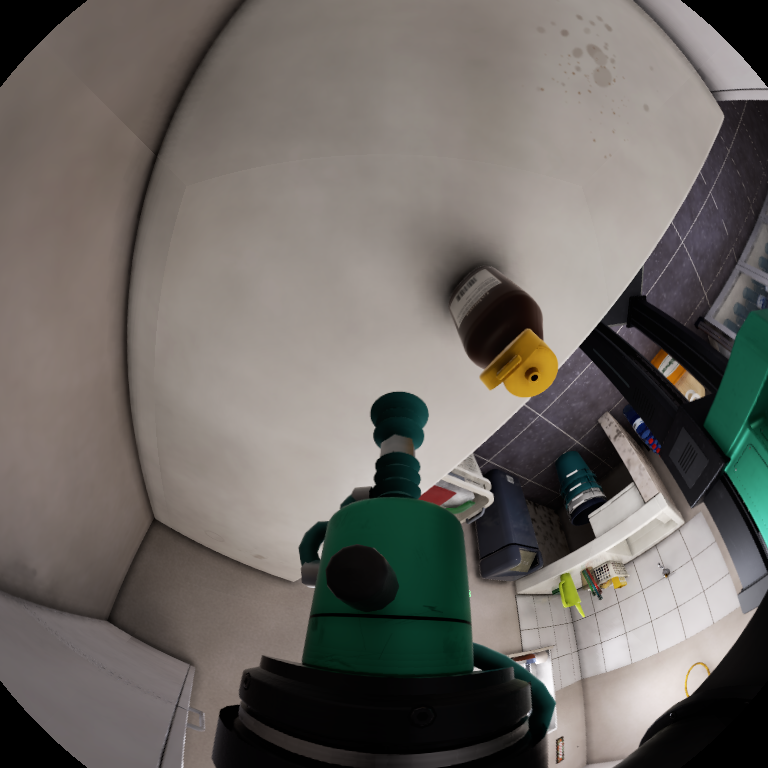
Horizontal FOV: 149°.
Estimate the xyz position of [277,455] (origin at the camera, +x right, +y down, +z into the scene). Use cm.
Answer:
(-18.4, 12.4, 47.3)

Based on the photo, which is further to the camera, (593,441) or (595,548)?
(593,441)

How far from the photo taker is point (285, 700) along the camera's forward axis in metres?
0.023

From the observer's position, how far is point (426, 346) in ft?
1.121

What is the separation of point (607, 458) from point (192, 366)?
8.171 ft

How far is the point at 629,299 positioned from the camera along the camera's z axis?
2.820ft

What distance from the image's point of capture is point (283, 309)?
0.324 metres

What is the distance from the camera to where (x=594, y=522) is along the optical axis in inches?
48.30

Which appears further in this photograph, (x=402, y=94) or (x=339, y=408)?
(x=339, y=408)

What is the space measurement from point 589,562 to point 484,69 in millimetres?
1960

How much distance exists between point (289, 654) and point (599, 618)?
2.053 meters

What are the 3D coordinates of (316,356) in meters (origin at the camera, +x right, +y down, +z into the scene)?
(-0.084, -0.034, 0.358)

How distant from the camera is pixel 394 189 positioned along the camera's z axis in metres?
0.244

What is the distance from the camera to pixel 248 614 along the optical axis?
2.442ft

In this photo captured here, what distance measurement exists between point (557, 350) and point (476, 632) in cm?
156.4

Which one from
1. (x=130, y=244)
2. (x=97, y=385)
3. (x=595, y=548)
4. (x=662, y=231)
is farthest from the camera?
(x=595, y=548)

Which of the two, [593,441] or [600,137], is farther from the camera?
[593,441]

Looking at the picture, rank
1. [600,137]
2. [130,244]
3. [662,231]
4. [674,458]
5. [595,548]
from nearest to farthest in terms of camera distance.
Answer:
[600,137] → [662,231] → [130,244] → [674,458] → [595,548]

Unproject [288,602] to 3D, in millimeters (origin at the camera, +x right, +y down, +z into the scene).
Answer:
(-366, 838, 861)

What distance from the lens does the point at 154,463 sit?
55.1cm

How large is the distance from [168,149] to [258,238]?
18.8 cm

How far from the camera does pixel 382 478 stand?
0.092 m

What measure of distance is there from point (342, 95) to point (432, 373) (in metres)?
0.339
